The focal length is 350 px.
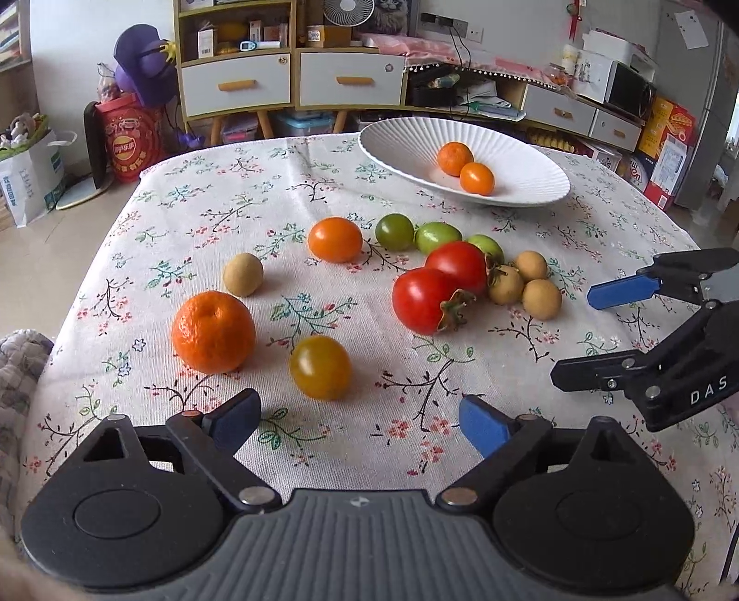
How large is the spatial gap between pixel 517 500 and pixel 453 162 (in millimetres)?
321

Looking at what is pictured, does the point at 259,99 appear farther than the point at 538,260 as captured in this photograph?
Yes

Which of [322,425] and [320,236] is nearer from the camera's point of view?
[322,425]

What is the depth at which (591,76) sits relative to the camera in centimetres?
108.7

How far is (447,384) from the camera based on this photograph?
171mm

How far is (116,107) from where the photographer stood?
801 millimetres

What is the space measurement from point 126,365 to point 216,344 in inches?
2.86

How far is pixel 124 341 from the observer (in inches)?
6.83

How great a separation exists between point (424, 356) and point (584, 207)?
321 millimetres

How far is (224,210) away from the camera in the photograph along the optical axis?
0.274 m

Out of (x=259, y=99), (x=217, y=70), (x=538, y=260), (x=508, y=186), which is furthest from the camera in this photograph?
(x=259, y=99)

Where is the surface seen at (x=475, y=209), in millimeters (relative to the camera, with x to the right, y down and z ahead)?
(108, -99, 296)

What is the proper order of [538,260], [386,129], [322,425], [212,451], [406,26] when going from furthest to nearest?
[406,26]
[386,129]
[538,260]
[322,425]
[212,451]

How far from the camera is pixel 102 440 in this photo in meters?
0.071

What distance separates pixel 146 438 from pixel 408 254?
203 millimetres

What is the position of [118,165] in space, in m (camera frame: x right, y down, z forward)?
(-0.904, -0.565, 0.966)

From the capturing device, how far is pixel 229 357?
15.3 cm

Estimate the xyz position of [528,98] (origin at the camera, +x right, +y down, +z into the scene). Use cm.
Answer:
(70.1, -90.2, 109.0)

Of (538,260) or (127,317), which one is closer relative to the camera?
(127,317)

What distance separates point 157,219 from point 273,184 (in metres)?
0.115

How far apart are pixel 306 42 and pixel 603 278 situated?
1145 millimetres

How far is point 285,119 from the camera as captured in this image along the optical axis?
1085 millimetres

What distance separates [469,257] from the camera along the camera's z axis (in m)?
0.193
